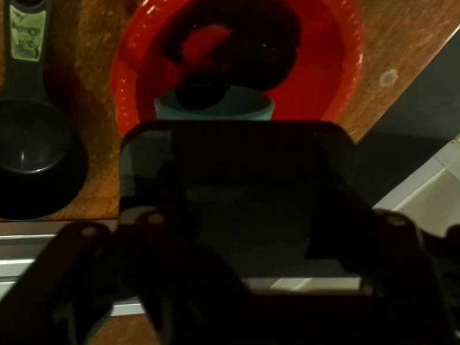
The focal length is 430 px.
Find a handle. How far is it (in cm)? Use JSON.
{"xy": [25, 10], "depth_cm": 20.6}
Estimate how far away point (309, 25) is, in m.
0.25
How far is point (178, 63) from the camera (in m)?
0.27
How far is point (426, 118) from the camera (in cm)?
147.2
